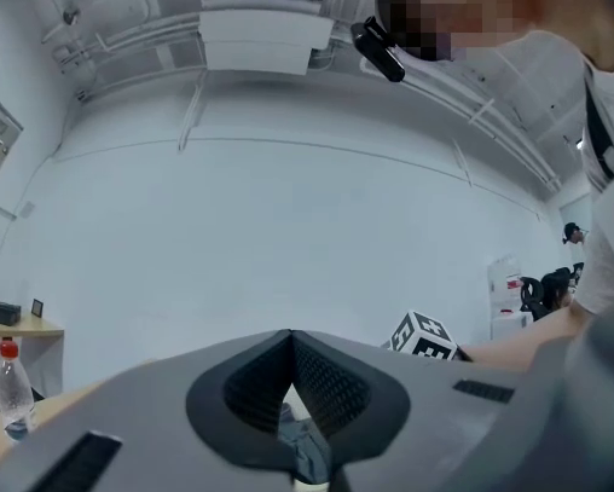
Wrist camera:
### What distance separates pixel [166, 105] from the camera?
About 1.082 meters

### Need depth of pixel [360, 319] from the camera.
About 0.949 meters

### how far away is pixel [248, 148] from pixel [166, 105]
About 0.999 meters

